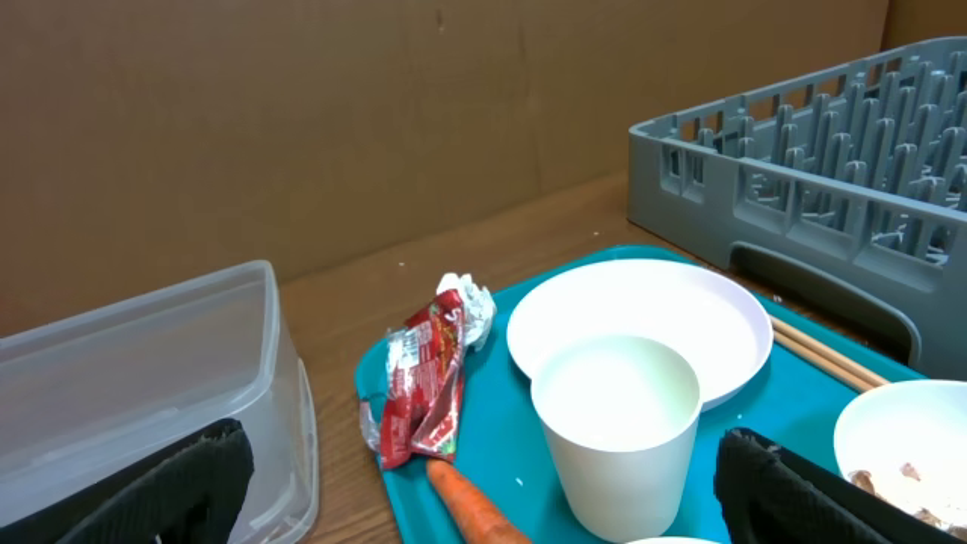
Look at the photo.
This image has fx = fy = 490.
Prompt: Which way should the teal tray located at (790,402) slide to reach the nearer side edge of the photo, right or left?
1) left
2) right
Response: 2

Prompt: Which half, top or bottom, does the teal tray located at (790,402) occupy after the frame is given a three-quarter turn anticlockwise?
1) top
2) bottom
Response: 2

